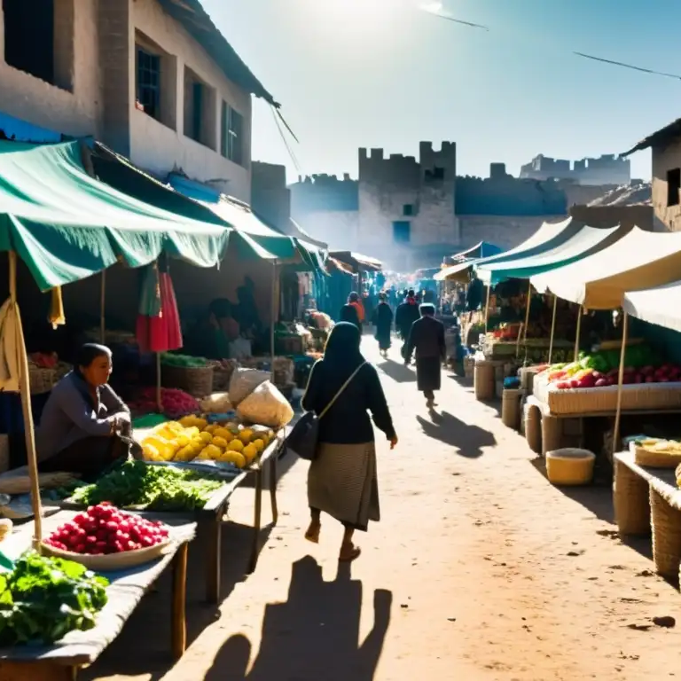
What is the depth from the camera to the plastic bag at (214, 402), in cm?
849.2
